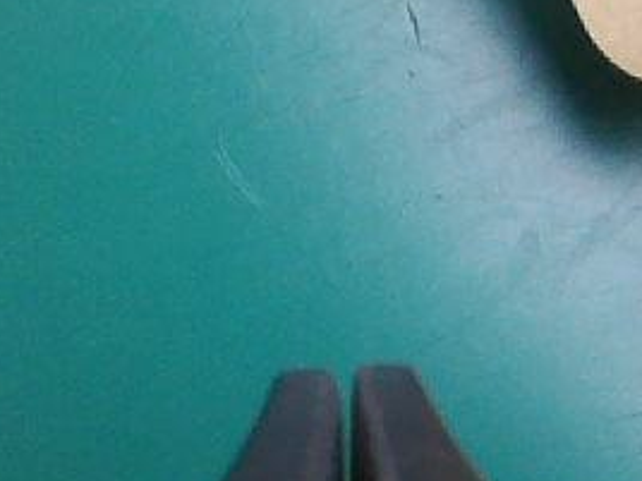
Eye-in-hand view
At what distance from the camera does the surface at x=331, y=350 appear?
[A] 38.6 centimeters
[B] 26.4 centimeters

[B]

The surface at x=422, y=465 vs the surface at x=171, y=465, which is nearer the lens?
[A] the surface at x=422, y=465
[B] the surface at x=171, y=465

[A]

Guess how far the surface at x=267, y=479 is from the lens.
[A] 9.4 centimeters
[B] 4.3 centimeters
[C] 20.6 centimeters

[A]

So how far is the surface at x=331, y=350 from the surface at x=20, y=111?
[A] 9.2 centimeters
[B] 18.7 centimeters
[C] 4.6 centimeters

[A]

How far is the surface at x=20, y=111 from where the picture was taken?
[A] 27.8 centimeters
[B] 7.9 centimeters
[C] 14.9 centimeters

[A]

